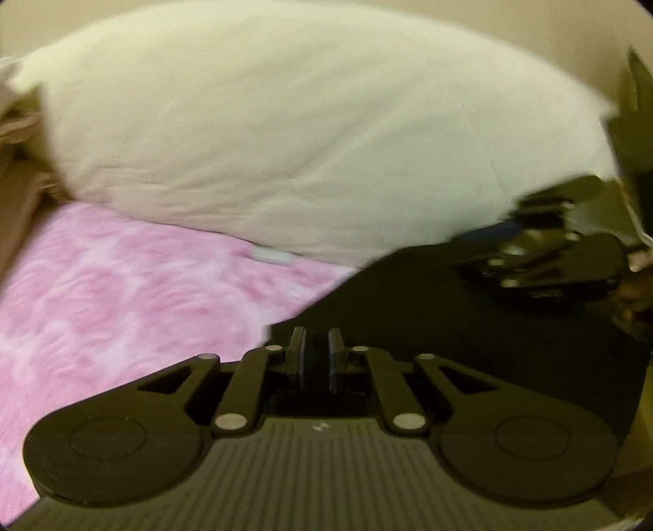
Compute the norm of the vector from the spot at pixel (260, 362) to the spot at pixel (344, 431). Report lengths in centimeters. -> 3.9
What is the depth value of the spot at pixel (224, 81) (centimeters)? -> 21.5
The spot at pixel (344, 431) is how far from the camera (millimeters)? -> 58
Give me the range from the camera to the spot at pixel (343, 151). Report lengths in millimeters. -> 242
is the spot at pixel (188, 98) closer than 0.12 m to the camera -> No.
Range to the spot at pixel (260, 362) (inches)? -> 3.5
